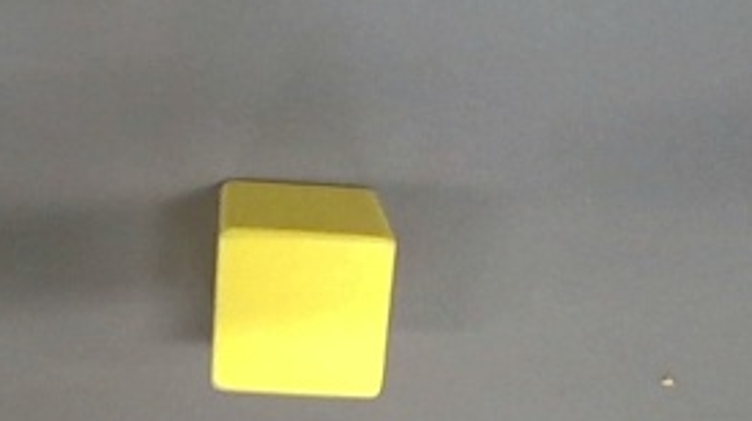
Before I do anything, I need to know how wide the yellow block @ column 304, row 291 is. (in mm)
Just about 52 mm.

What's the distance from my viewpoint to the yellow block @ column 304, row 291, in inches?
Somewhere near 12.0 in.

